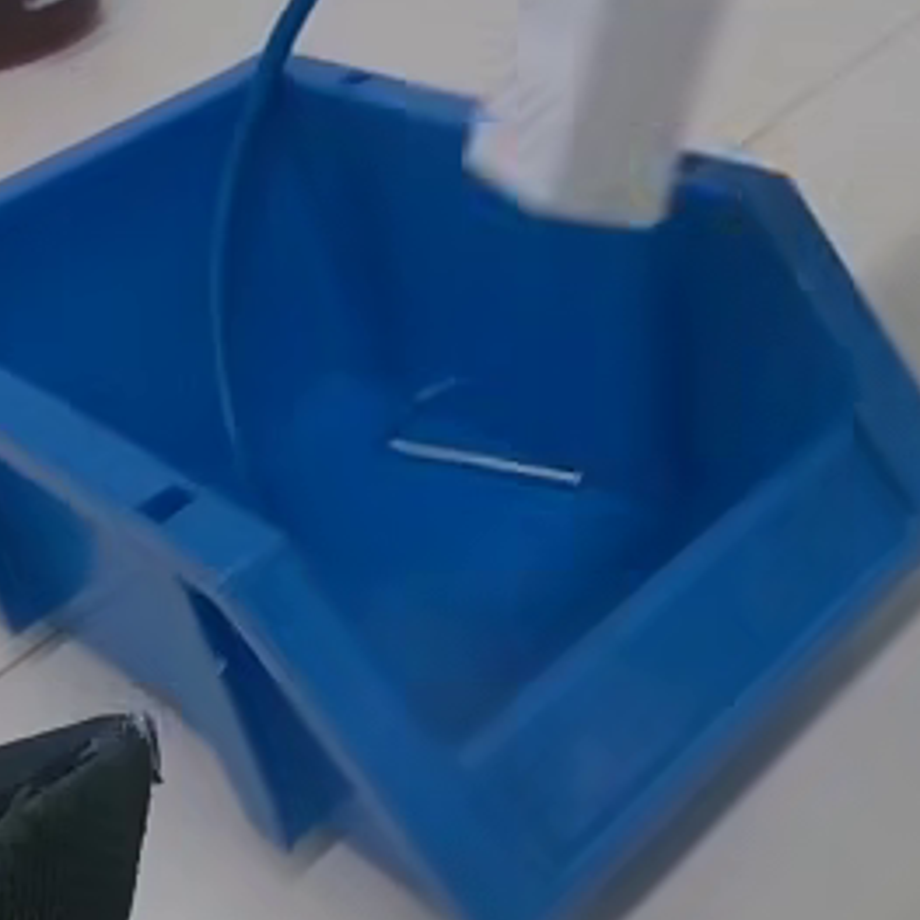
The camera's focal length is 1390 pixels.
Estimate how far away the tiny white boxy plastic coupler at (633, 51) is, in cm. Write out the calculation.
Actual span ≈ 2.5 cm
Edges: (514, 21), (704, 69)
Apparent span = √((704 - 514)² + (69 - 21)²) = 196 px
Depth = focal length · actual span / apparent span = 1390 · 2.5 / 196 = 17.7 cm
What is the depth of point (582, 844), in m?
0.197
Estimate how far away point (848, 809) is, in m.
0.213
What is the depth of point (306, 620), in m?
0.180
